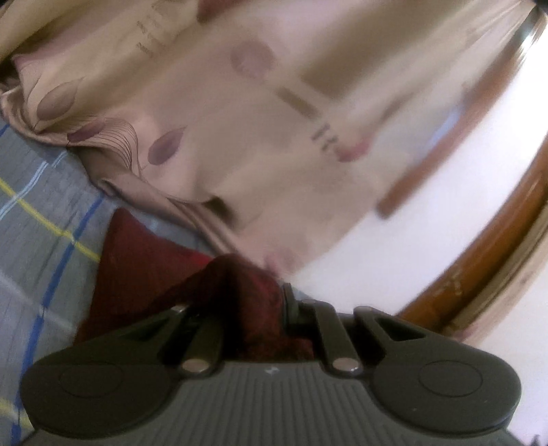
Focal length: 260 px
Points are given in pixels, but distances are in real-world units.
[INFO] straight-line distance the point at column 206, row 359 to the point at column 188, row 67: 46 centimetres
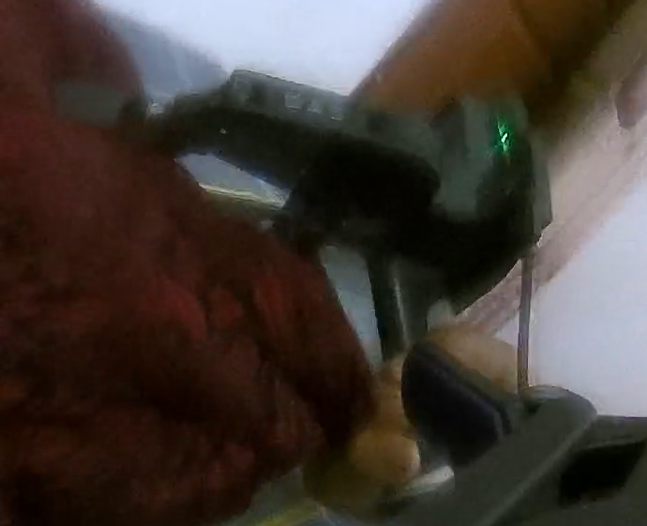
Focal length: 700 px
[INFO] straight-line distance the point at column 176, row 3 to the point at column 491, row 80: 61 centimetres
